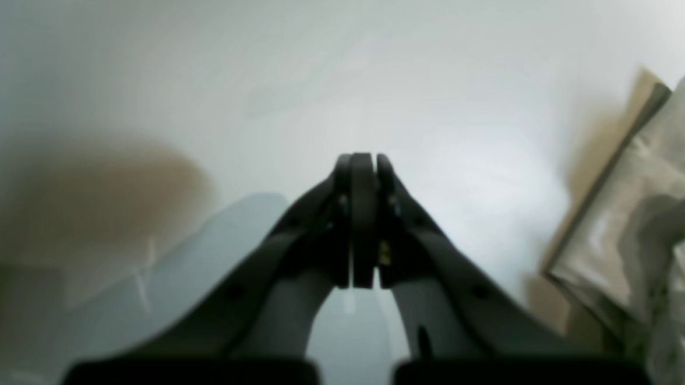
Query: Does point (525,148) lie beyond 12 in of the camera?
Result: No
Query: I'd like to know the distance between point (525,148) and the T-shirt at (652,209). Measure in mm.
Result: 105 mm
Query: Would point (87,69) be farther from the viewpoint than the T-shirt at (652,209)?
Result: No
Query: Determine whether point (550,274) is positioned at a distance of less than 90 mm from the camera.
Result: No
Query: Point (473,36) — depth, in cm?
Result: 20.6 cm
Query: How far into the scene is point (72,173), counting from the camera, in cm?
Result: 14.8 cm
